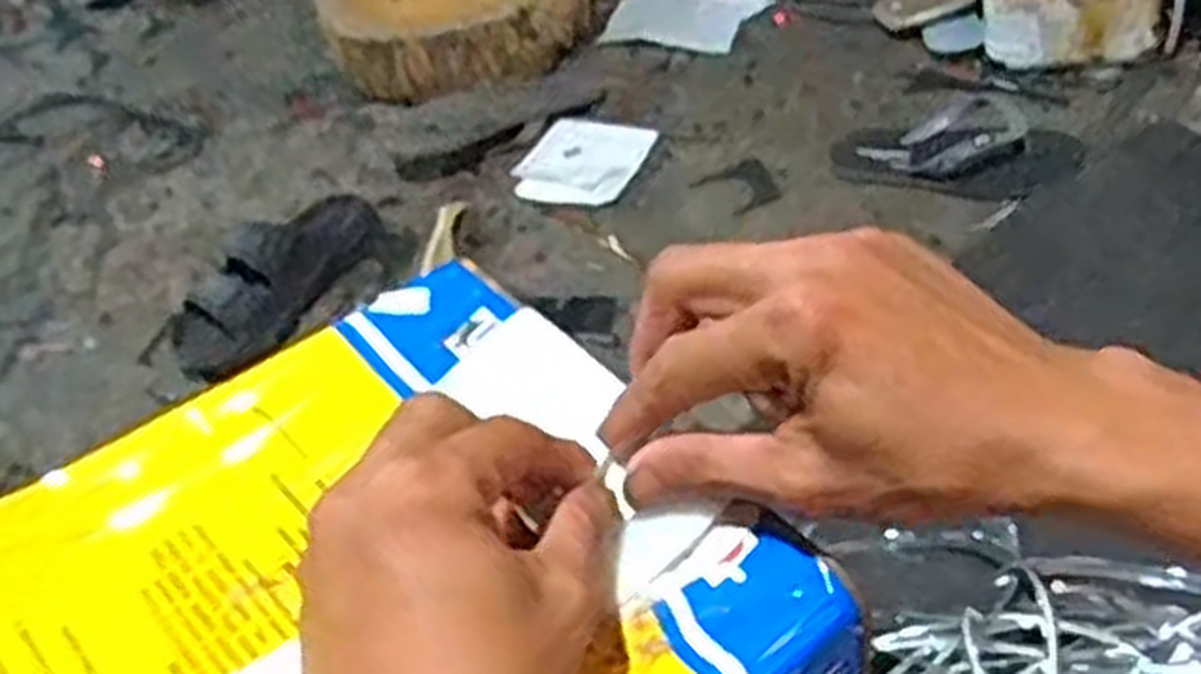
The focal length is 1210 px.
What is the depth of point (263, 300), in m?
1.236
